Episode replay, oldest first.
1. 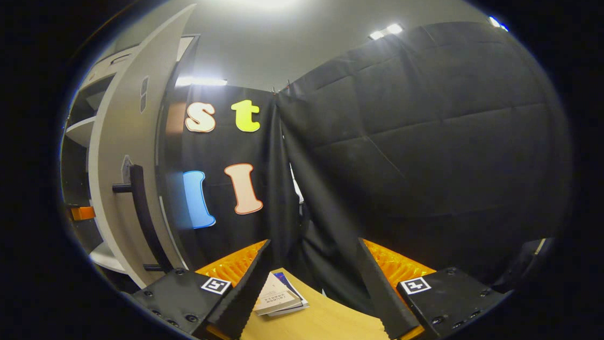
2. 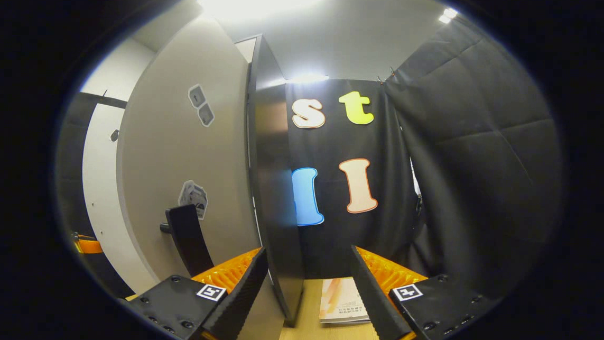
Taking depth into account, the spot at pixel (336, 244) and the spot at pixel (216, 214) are 752 mm apart.
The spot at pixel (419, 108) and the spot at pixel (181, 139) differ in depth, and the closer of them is the spot at pixel (181, 139).
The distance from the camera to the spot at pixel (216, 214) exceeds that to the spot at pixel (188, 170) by 36 mm.
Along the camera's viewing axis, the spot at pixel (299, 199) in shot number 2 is 740 mm out.
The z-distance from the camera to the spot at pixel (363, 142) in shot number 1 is 624 mm.
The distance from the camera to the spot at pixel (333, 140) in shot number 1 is 740 mm.
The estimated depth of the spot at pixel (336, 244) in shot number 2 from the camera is 771 mm.
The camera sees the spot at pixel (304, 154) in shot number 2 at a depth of 837 mm.
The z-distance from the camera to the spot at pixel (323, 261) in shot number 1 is 866 mm.
